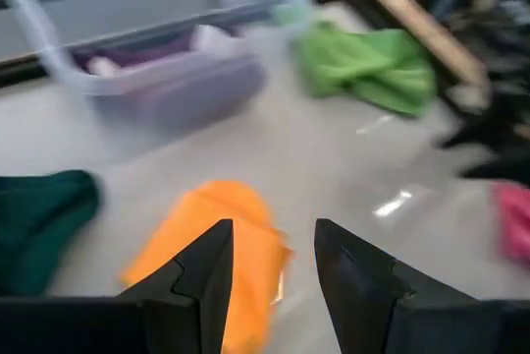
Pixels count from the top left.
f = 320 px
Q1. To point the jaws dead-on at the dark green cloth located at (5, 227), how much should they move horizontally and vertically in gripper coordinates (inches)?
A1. left 8.7, down 3.0

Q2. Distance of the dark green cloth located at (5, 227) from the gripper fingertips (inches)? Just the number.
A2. 10.9

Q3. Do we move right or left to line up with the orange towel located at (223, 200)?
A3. left

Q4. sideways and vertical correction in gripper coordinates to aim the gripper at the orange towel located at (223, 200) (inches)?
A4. left 1.5, down 3.2

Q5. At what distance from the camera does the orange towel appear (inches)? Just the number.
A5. 13.4

